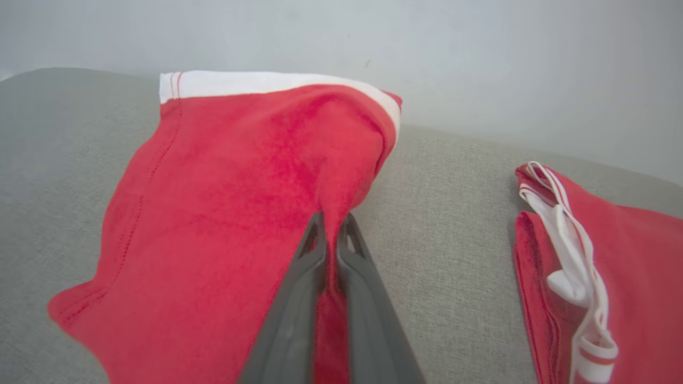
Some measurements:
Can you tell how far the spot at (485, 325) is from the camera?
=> about 13.7 cm
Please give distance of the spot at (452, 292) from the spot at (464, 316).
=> about 1.3 cm
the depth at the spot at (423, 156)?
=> about 20.7 cm
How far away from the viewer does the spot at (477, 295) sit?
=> about 14.6 cm
